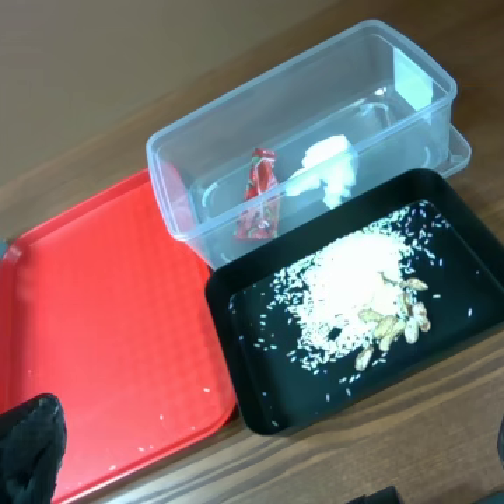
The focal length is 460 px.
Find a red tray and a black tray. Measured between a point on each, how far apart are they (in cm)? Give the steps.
Red tray: pixel (104, 342), depth ≈ 52.6 cm
Black tray: pixel (479, 294), depth ≈ 41.3 cm
Gap across the image ≈ 39.2 cm
Depth gap = 52.6 - 41.3 = 11.3 cm
Straight-line distance = sqrt(gap across the image^2 + depth gap^2) = sqrt(39.2^2 + 11.3^2) = 40.8 cm
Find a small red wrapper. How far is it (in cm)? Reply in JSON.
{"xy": [259, 219], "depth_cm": 45.6}
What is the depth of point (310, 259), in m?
0.49
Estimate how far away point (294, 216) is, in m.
0.48
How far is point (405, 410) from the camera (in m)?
0.38
